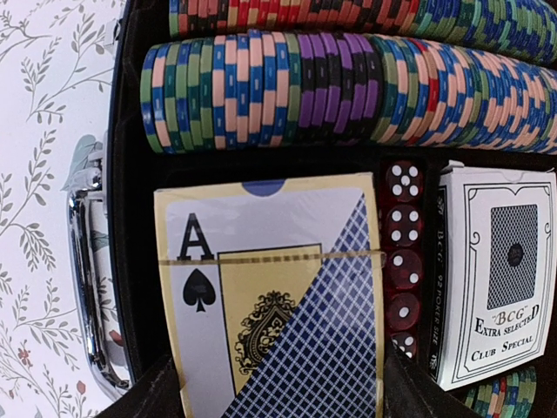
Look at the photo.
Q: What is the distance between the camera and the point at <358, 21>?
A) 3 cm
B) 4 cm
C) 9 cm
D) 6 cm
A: C) 9 cm
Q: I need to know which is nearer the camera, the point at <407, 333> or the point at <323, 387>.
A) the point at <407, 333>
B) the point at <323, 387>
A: B) the point at <323, 387>
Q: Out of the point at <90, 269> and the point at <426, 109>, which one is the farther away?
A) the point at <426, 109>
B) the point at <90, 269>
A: B) the point at <90, 269>
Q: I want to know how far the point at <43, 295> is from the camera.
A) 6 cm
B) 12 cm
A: B) 12 cm
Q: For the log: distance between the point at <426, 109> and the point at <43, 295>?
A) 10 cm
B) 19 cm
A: B) 19 cm
